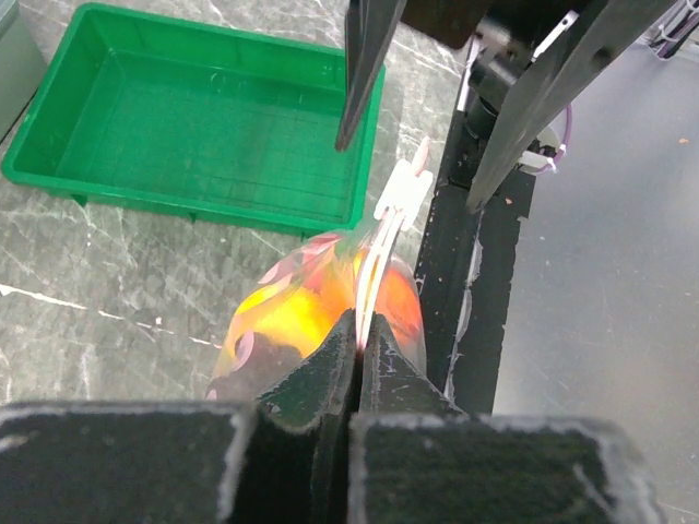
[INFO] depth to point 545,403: 50.8 centimetres
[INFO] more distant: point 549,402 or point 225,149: point 225,149
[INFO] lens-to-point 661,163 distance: 63.6 centimetres
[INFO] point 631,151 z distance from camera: 63.9 centimetres
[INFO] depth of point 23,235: 54.7 centimetres
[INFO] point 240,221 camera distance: 52.5 centimetres
